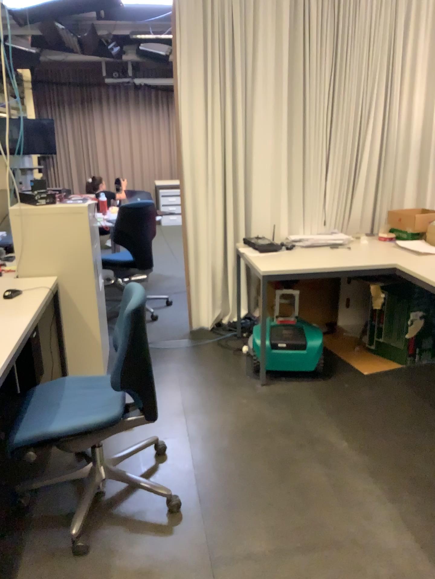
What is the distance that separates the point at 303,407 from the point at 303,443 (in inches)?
13.8

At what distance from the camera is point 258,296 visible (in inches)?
152

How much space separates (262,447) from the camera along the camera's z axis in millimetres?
2381

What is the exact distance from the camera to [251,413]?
8.81ft

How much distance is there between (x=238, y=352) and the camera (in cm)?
347

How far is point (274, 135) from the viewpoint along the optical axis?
353 centimetres

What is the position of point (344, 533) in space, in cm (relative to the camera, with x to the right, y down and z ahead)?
(48, 94, 186)

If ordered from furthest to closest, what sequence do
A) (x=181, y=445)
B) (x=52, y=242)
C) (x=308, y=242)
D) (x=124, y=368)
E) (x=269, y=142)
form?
(x=269, y=142), (x=308, y=242), (x=52, y=242), (x=181, y=445), (x=124, y=368)

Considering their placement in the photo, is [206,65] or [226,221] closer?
[206,65]

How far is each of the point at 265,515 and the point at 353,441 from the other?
0.69 metres

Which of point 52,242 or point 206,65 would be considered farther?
point 206,65

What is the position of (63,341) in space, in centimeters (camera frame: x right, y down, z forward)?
(-92, 32, 288)

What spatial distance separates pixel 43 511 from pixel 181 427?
31.4 inches

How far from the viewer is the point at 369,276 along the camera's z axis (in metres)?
3.06

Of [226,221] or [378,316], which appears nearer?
[378,316]

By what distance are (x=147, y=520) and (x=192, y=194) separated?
7.56 feet

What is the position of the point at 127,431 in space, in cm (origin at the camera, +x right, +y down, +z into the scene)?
(-46, 73, 244)

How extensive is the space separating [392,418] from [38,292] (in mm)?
1962

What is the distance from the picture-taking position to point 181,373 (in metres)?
3.18

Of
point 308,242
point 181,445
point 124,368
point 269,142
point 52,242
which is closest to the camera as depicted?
point 124,368

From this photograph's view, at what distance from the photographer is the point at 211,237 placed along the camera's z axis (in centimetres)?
373

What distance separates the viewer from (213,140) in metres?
3.50

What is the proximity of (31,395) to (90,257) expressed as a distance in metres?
0.92
